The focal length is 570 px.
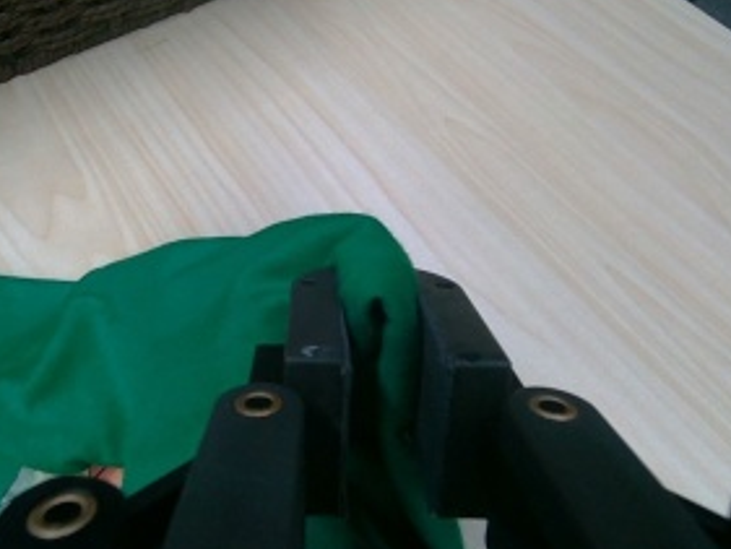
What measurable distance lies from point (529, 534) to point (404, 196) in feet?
0.659

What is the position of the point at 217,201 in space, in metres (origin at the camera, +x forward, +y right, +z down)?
(0.241, -0.065, -0.032)

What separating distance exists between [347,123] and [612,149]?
0.421 feet

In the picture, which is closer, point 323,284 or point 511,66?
point 323,284

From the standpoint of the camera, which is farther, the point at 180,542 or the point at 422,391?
the point at 422,391

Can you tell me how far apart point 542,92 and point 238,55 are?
156 mm

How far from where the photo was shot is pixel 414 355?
90mm

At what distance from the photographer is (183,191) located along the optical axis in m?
0.241

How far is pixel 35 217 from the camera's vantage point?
0.741ft

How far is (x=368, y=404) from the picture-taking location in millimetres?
91

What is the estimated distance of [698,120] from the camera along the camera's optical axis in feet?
0.983

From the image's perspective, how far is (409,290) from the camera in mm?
95

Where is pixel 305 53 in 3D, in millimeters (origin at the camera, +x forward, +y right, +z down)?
(289, -31, -114)

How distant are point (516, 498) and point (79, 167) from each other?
0.777 ft

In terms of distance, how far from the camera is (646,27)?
331 millimetres

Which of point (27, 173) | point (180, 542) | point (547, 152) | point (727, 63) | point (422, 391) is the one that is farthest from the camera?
point (727, 63)

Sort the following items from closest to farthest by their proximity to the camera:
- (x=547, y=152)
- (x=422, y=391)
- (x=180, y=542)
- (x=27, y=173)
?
1. (x=180, y=542)
2. (x=422, y=391)
3. (x=27, y=173)
4. (x=547, y=152)

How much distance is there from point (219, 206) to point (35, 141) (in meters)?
0.092

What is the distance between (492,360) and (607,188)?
22.3 cm

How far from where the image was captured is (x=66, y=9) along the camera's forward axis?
0.247 m

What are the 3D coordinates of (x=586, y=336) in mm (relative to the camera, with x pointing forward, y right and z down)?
(233, 87, 25)

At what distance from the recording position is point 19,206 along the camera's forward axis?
0.227 m

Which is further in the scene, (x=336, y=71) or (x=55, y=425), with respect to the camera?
(x=336, y=71)
